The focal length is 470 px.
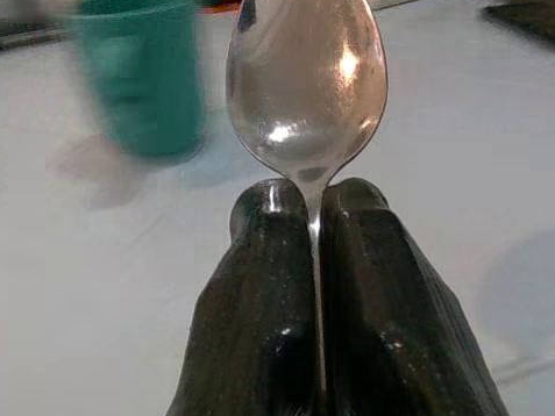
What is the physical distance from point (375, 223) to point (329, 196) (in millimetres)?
20

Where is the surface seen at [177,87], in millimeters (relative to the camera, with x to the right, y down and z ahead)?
(-58, -70, 270)

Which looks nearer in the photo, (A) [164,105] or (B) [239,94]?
(B) [239,94]

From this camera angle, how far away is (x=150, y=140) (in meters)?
0.274

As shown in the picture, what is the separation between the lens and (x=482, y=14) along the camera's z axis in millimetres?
564

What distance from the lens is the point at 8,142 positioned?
34.5 cm

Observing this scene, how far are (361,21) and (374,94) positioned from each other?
0.061 ft

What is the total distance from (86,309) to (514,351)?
0.167m

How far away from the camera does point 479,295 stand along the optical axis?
192 millimetres

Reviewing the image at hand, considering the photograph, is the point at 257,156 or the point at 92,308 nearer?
the point at 257,156

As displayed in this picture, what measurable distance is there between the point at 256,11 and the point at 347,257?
0.072 metres

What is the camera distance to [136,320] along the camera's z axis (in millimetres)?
193

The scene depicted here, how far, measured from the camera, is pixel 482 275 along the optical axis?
0.658 ft

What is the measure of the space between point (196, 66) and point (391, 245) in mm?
239

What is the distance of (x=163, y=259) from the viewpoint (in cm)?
22.3

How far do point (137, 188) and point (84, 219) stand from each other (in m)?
0.036

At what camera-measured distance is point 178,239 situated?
23.5 centimetres

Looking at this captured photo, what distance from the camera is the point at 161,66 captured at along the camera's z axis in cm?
25.5

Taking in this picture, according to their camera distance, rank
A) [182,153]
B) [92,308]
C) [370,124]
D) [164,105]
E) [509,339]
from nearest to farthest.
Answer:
1. [370,124]
2. [509,339]
3. [92,308]
4. [164,105]
5. [182,153]

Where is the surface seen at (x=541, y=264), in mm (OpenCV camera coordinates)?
(112, 24, 204)

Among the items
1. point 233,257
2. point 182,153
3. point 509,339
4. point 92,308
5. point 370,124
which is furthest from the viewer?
point 182,153

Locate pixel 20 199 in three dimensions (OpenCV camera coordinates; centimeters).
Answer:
(-15.2, -0.5, 27.6)

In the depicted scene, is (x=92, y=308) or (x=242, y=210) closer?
(x=242, y=210)
